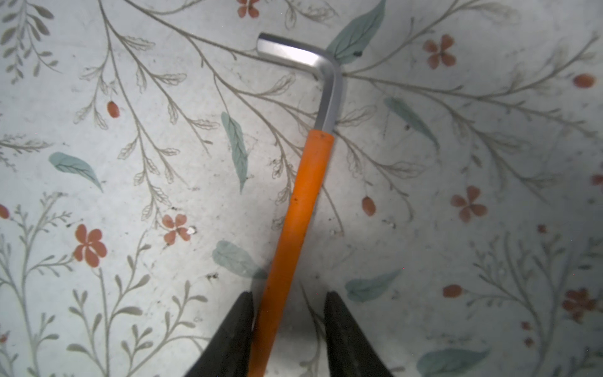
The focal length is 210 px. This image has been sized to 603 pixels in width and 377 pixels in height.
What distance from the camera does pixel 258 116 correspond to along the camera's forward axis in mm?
98

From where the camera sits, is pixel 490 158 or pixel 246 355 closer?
pixel 246 355

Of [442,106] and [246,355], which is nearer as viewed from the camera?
[246,355]

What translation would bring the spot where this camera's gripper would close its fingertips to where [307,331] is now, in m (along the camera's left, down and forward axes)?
(-0.009, 0.013, 0.003)

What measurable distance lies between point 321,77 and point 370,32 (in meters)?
0.03

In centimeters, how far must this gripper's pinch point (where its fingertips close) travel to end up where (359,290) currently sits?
3.2

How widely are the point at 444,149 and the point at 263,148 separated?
8.0 cm

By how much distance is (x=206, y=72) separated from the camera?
3.91 inches

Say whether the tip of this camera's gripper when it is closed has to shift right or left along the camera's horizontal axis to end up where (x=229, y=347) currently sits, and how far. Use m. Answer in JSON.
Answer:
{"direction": "left", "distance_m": 0.017}

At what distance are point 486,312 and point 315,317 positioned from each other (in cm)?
7.4

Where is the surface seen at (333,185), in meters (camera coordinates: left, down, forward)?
(-0.019, 0.001, 0.095)

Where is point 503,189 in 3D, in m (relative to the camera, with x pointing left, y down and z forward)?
(-0.091, 0.002, 0.090)

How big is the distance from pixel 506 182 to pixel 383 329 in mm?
79

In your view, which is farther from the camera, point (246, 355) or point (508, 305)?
point (508, 305)

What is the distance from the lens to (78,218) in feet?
0.35

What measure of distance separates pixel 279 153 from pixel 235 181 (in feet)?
0.08

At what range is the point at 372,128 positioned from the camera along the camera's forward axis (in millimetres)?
94

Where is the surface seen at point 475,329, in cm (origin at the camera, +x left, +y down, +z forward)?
(-8.0, 5.9, 9.1)

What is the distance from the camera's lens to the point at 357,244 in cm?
9.5

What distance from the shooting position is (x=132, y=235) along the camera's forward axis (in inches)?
4.07

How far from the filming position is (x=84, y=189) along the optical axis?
105 millimetres

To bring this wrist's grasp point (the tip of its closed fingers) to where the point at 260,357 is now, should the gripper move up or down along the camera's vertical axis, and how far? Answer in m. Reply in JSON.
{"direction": "down", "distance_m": 0.018}

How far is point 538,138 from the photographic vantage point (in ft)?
0.29

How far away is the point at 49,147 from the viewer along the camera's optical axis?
10.6 centimetres

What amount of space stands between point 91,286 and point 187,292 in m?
0.05
